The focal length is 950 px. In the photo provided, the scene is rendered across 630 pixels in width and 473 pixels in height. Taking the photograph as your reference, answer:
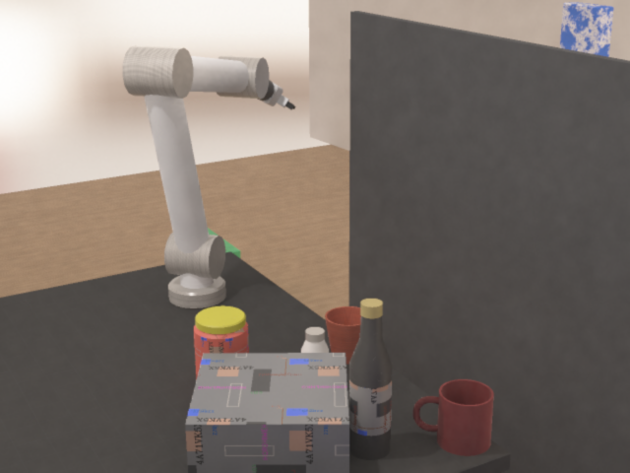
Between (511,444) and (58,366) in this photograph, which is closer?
(58,366)

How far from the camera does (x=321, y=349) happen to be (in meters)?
1.495

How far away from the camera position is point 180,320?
5.896ft

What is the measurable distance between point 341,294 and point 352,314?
8.331 feet

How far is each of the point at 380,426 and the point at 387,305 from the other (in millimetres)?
886

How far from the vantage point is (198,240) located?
5.938 ft

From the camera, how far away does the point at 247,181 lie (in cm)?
584.6

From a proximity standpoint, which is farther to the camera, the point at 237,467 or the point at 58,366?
the point at 58,366

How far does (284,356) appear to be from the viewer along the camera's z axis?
4.776 ft

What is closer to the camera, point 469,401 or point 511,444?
point 469,401

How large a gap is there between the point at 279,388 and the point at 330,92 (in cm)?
536.4

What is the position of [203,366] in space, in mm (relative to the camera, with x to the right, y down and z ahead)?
(-168, 195, 1427)

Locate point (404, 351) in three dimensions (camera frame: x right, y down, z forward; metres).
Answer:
(0.205, 0.264, 2.182)

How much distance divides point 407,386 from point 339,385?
21.9 cm

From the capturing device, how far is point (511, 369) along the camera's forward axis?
1847 mm

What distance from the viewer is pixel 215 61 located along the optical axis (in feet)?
5.948

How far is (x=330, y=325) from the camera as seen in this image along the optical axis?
5.273ft

